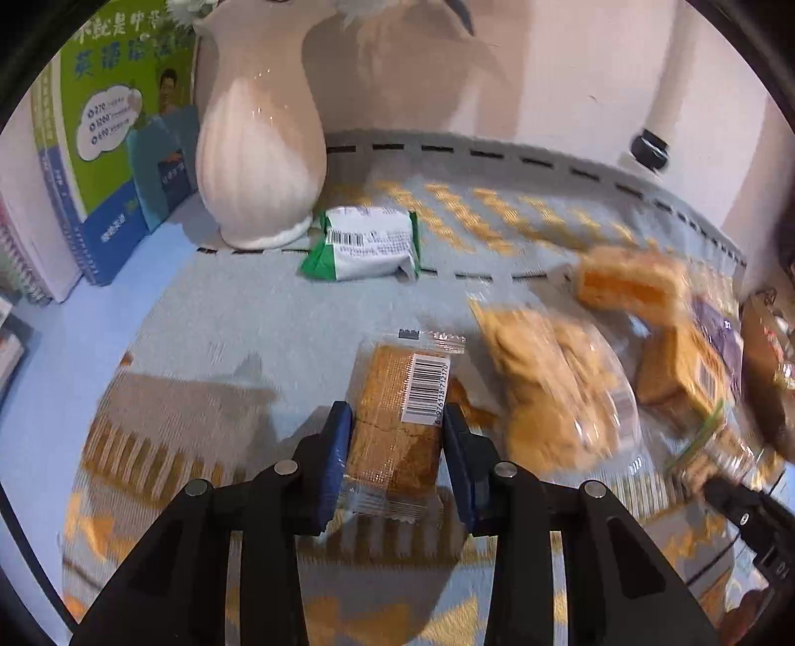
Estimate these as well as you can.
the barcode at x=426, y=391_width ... 1.5 cm
